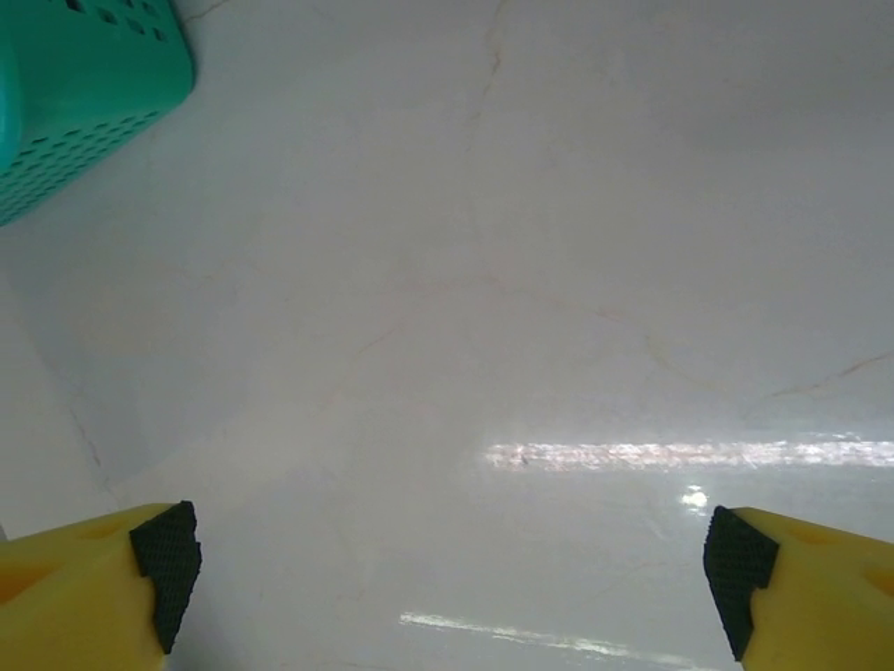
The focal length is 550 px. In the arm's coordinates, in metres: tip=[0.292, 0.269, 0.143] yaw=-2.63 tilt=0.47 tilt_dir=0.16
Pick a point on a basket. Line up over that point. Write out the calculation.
Basket: pixel (91, 69)
Going straight down, the gripper lands at: (597, 332)
Gap right in the picture ≈ -0.174 m
Gap up in the picture ≈ 0.092 m
Picture right, in the arm's axes = (cos(yaw), sin(yaw)) = (cos(-2.63), sin(-2.63)) = (-0.872, -0.490)
Picture up, in the arm's axes = (-sin(yaw), cos(yaw)) = (0.490, -0.872)
Move = gap right × picture right + gap up × picture up = -0.174 × (-0.872, -0.490) + 0.092 × (0.490, -0.872) = (0.197, 0.005) m
New position = tip + move = (0.292, 0.269) + (0.197, 0.005) = (0.489, 0.274) m
Distance to move = √(0.197² + 0.005²) = 0.197 m
Lined up to begin with (within 0.02 m)? 0.197 ≥ 0.02, so no
